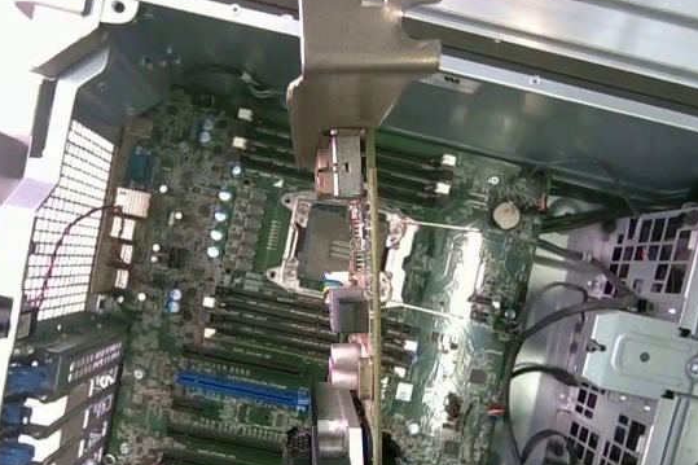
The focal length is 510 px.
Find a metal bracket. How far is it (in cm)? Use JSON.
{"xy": [642, 356], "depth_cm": 30.6}
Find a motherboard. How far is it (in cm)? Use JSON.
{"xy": [224, 251], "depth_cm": 37.5}
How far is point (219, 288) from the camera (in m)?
0.367
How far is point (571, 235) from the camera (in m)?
0.399
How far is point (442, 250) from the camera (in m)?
0.378
